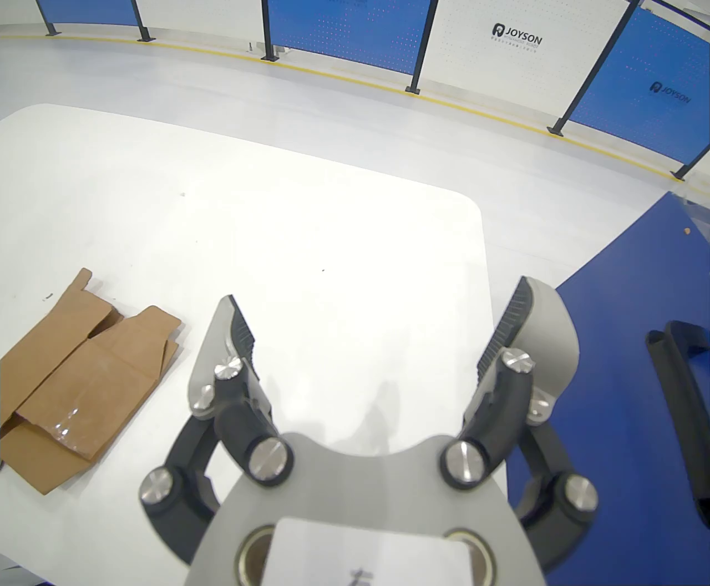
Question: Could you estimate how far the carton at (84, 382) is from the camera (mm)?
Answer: The carton at (84, 382) sits about 215 mm away.

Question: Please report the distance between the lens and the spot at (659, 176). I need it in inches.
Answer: I'd say 94.6 in.

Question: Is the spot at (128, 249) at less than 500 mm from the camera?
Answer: Yes.

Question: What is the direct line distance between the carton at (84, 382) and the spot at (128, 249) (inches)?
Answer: Looks like 7.0 in.

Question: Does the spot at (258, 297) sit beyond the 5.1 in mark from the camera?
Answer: Yes.

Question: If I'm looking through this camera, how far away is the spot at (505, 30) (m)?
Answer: Estimated at 2.029 m.

